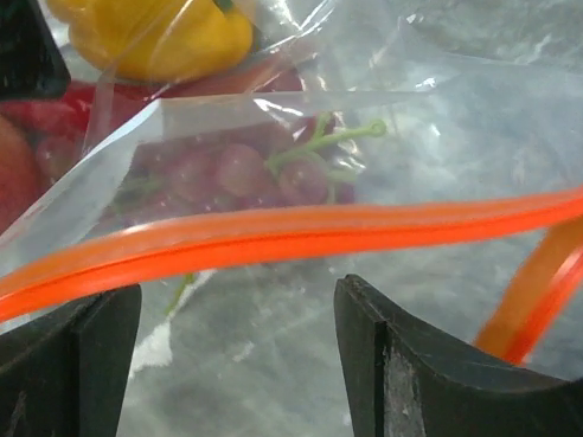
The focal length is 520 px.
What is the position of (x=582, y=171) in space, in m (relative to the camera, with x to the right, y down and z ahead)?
(0.111, -0.018, 0.204)

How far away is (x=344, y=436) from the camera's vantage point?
19.7cm

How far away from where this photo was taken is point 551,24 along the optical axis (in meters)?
0.221

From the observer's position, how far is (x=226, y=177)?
0.712 ft

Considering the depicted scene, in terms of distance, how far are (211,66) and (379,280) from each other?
11.2cm

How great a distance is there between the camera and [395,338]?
0.095 meters

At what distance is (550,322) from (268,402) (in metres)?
0.110

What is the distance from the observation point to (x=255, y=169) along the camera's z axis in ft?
0.717

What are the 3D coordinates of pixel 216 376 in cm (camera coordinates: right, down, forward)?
(-3.2, 6.6, 21.2)

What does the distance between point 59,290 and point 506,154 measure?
0.176 meters

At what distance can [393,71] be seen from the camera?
23.0 cm

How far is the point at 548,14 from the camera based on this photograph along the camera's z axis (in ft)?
0.729

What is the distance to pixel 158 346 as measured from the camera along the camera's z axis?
22.1 cm

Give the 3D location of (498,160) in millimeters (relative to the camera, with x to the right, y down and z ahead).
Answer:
(82, -23, 212)

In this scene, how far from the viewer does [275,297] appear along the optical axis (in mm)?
216

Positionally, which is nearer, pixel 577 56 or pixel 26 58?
pixel 26 58

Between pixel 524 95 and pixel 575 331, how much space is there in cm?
9.4

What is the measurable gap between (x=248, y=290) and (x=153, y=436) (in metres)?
0.073

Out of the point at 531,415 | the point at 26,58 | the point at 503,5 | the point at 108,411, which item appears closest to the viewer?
the point at 531,415

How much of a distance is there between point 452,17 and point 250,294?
15.0 centimetres

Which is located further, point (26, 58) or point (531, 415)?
point (26, 58)

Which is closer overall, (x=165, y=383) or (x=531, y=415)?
(x=531, y=415)

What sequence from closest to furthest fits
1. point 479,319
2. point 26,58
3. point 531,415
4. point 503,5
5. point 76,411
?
point 531,415 < point 76,411 < point 26,58 < point 479,319 < point 503,5
